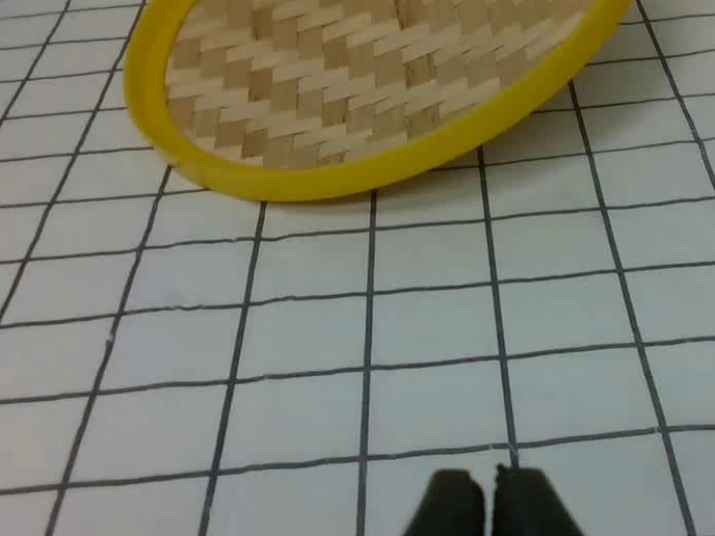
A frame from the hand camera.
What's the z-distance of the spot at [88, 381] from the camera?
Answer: about 0.328 m
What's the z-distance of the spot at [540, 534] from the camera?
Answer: about 0.094 m
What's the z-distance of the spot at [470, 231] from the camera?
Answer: about 0.368 m
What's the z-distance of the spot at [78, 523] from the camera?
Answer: about 0.283 m
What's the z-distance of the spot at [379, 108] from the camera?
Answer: about 0.409 m
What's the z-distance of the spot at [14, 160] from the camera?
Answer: about 0.442 m
